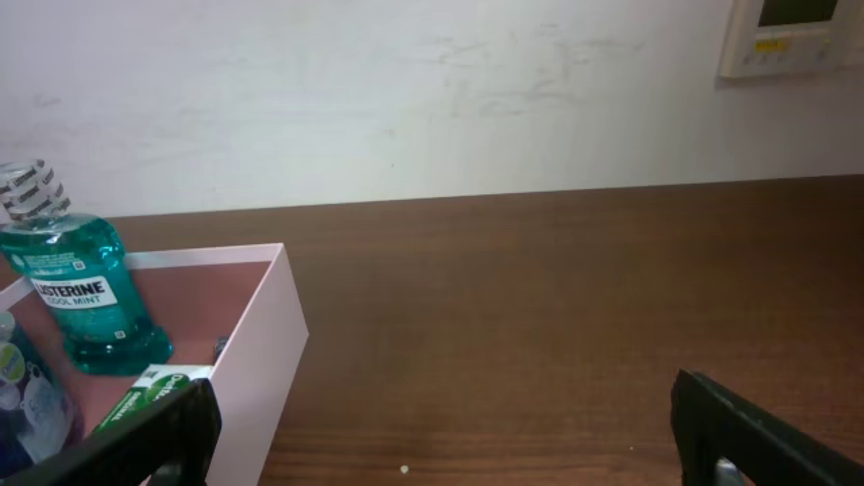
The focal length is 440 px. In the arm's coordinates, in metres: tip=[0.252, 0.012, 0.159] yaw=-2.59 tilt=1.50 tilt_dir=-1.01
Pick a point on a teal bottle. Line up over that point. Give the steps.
Teal bottle: at (61, 247)
Going straight down, the gripper lands: below the picture
Gap right in the picture ≈ -0.253 m
Gap up in the picture ≈ 0.185 m
Picture right, in the arm's axes = (cos(yaw), sin(yaw)) = (cos(-2.59), sin(-2.59)) = (-0.852, -0.524)
Picture up, in the arm's axes = (-sin(yaw), cos(yaw)) = (0.524, -0.852)
Move = gap right * picture right + gap up * picture up = -0.253 * (-0.852, -0.524) + 0.185 * (0.524, -0.852) = (0.312, -0.025) m
Goal = tip + move = (0.252, 0.012) + (0.312, -0.025) = (0.564, -0.013) m
Distance to move = sqrt(0.312^2 + (-0.025)^2) = 0.313 m
Already lined up (within 0.02 m)? 0.313 >= 0.02, so no
